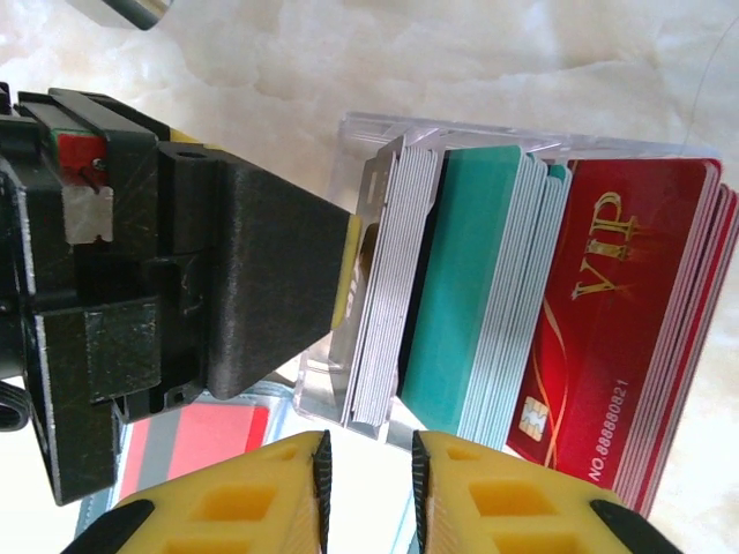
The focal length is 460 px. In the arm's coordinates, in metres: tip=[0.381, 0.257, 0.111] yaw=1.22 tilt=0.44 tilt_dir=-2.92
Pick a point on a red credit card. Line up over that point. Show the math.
Red credit card: pixel (635, 225)
Going straight down, the gripper lands at: (411, 381)
Error right in the picture ≈ 0.057 m
Error up in the picture ≈ 0.046 m
Picture right, in the arm's axes = (cos(yaw), sin(yaw)) = (cos(1.22), sin(1.22)) = (0.344, 0.939)
Picture up, in the arm's axes = (-sin(yaw), cos(yaw)) = (-0.939, 0.344)
Move = error right · picture right + error up · picture up = 0.057 · (0.344, 0.939) + 0.046 · (-0.939, 0.344) = (-0.024, 0.069) m
Target = tip + move = (0.381, 0.257) + (-0.024, 0.069) = (0.357, 0.326) m
Length of the move = √((-0.024)² + 0.069²) = 0.073 m
Lined up before the move (within 0.02 m)? 0.073 ≥ 0.02, so no
